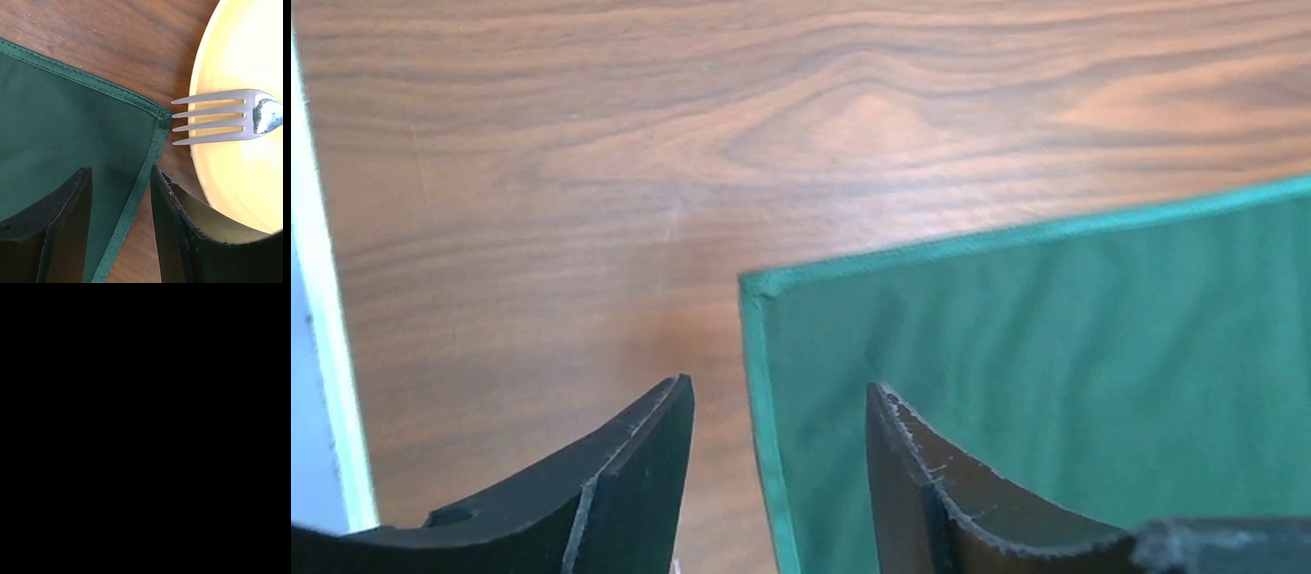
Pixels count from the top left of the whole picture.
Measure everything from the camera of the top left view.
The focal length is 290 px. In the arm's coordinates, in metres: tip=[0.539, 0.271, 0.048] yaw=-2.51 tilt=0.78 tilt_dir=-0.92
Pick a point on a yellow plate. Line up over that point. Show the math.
Yellow plate: pixel (281, 45)
Where the gripper would land: (121, 164)
Gap right in the image ~ 0.085 m
Gap up in the image ~ 0.067 m
Image right, in the arm's axes = (cos(yaw), sin(yaw)) = (cos(-2.51), sin(-2.51)) = (-0.807, -0.590)
Image up, in the arm's axes = (-sin(yaw), cos(yaw)) = (0.590, -0.807)
Move = gap right * image right + gap up * image up = 0.085 * (-0.807, -0.590) + 0.067 * (0.590, -0.807) = (-0.029, -0.104) m
Goal = tip + move = (0.539, 0.271) + (-0.029, -0.104) = (0.510, 0.167) m
Distance to move = sqrt((-0.029)**2 + (-0.104)**2) = 0.108 m
Lined up already (within 0.02 m)? 0.108 >= 0.02, so no
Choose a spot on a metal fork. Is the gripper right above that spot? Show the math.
Metal fork: pixel (260, 115)
Where the gripper would land: (121, 164)
Gap right in the image ~ 0.073 m
Gap up in the image ~ 0.030 m
Image right, in the arm's axes = (cos(yaw), sin(yaw)) = (cos(-2.51), sin(-2.51)) = (-0.807, -0.590)
Image up, in the arm's axes = (-sin(yaw), cos(yaw)) = (0.590, -0.807)
Move = gap right * image right + gap up * image up = 0.073 * (-0.807, -0.590) + 0.030 * (0.590, -0.807) = (-0.041, -0.067) m
Goal = tip + move = (0.539, 0.271) + (-0.041, -0.067) = (0.498, 0.204) m
Distance to move = sqrt((-0.041)**2 + (-0.067)**2) = 0.079 m
Lined up (within 0.02 m)? 0.079 >= 0.02, so no
